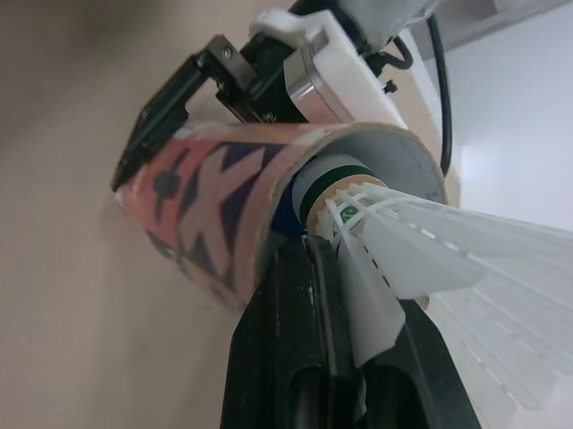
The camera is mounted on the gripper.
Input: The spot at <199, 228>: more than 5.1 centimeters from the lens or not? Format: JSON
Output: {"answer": true}
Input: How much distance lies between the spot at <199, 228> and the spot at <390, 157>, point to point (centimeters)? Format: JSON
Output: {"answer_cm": 6.5}
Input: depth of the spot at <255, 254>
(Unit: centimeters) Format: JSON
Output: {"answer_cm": 9.3}
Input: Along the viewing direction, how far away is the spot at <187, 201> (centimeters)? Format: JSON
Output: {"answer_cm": 12.5}
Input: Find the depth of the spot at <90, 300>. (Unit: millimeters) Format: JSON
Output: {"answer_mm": 181}
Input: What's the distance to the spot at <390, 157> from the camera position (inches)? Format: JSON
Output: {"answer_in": 5.0}
